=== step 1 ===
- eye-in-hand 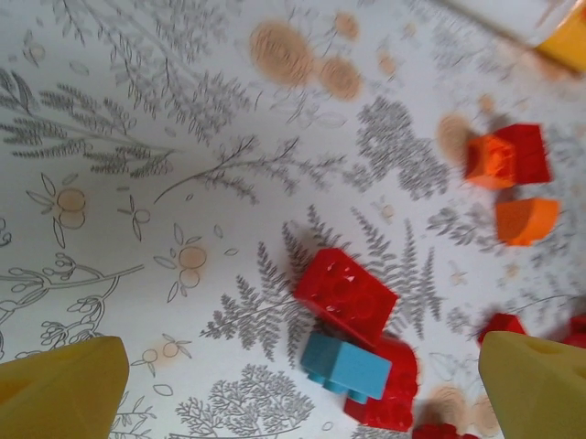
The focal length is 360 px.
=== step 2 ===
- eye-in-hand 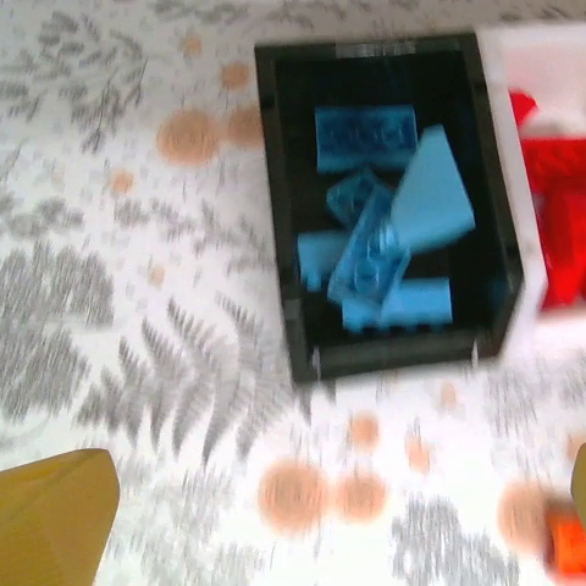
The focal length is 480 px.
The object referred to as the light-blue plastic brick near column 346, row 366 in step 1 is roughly 4.4 cm long.
